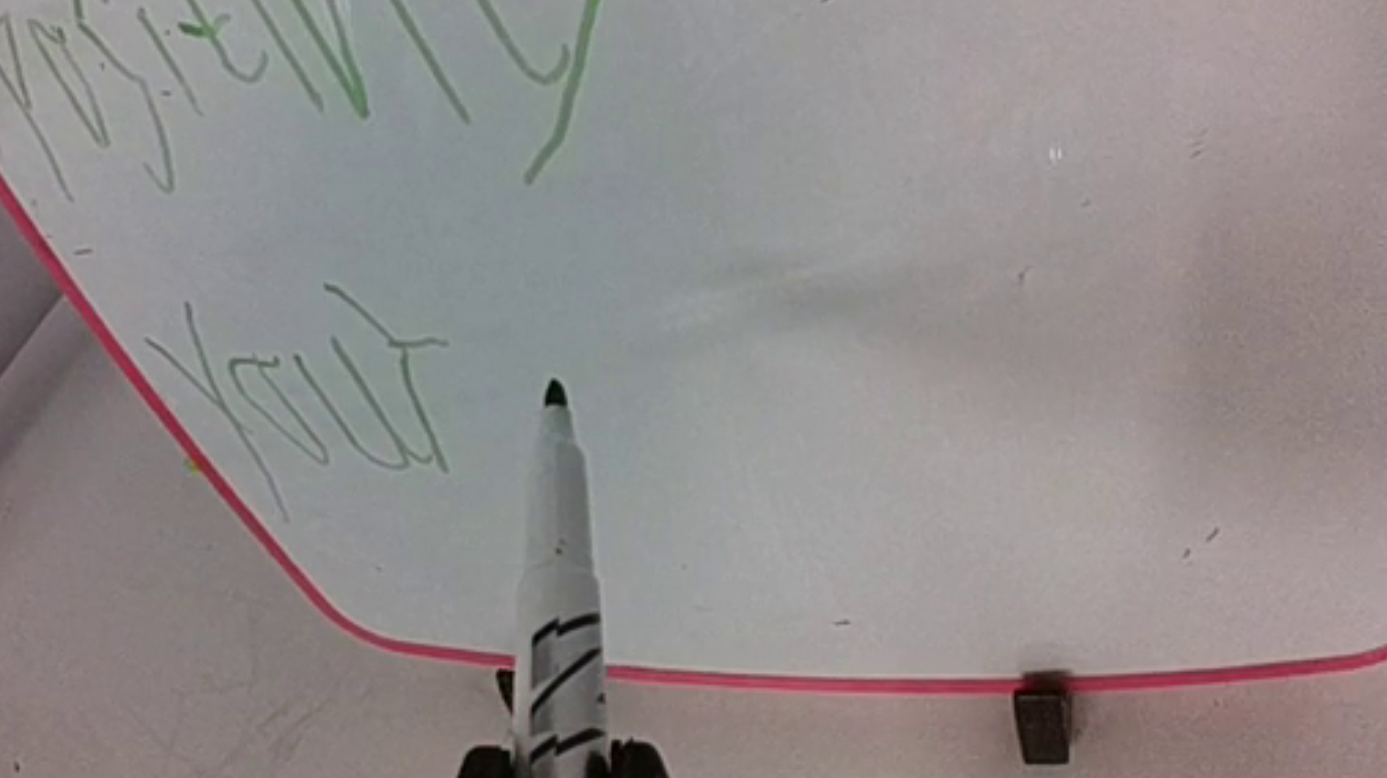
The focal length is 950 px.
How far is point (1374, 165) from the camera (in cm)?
10.8
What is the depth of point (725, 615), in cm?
23.8
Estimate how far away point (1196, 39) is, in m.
0.111
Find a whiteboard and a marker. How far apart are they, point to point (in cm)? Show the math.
Whiteboard: pixel (900, 67), depth ≈ 13.2 cm
Marker: pixel (560, 672), depth ≈ 10.2 cm
Offset in the image plane ≈ 9.2 cm
Depth offset = 13.2 − 10.2 = 3.0 cm
Straight-line distance = √(offset in the image plane² + depth offset²) = √(9.2² + 3.0²) = 9.7 cm
